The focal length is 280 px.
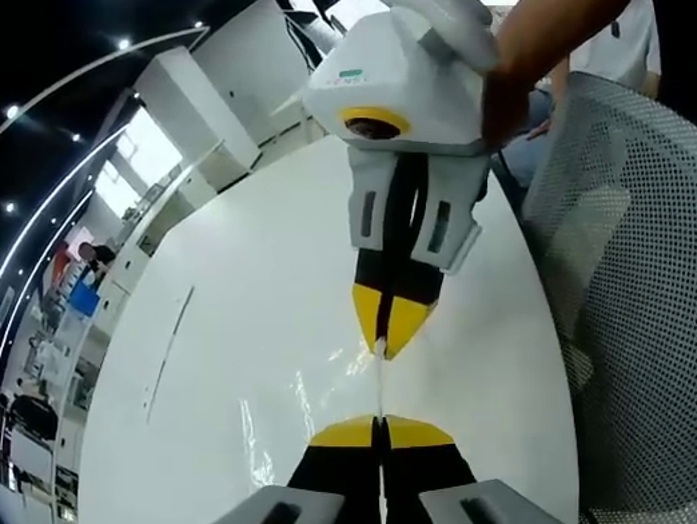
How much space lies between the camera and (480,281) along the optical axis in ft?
0.766

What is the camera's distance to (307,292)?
33.8 cm

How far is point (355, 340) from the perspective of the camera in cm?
26.0

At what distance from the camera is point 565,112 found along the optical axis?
0.528 feet

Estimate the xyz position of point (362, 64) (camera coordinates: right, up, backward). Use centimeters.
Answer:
(0.3, 7.1, -8.4)

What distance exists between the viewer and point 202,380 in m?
0.334

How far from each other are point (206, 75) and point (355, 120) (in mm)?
5088

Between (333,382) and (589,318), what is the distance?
0.751 ft

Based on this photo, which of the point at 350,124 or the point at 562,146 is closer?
the point at 350,124

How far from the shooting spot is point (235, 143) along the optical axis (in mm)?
3580

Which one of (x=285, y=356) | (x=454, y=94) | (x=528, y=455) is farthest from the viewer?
(x=285, y=356)

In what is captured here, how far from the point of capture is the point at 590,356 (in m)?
0.149

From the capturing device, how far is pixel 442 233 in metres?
0.144

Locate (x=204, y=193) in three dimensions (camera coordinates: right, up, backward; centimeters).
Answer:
(-154.8, 75.5, -271.0)

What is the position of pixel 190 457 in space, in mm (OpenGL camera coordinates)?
(-211, -240, -254)

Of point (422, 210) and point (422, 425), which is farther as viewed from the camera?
point (422, 210)

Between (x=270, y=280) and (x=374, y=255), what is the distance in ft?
0.855

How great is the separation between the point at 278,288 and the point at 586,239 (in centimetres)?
35.5

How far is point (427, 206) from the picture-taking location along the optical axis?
0.144 meters

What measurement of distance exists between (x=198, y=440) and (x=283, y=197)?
470 millimetres

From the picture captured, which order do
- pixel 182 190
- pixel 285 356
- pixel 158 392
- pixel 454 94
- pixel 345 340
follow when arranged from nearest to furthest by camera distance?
pixel 454 94
pixel 345 340
pixel 285 356
pixel 158 392
pixel 182 190

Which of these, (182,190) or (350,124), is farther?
(182,190)

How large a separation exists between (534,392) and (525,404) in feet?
0.036
